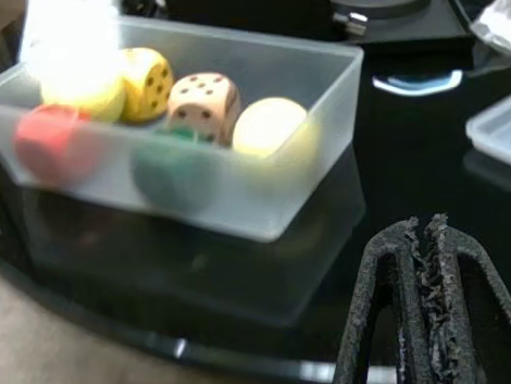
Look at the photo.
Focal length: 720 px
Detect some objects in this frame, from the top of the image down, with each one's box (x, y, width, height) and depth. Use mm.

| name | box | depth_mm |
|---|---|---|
| yellow dice | [121, 48, 53, 75] | 608 |
| yellow ball | [40, 55, 86, 67] | 567 |
| wooden dice | [166, 73, 75, 74] | 566 |
| yellow ball | [232, 98, 77, 60] | 515 |
| red block | [14, 104, 89, 83] | 516 |

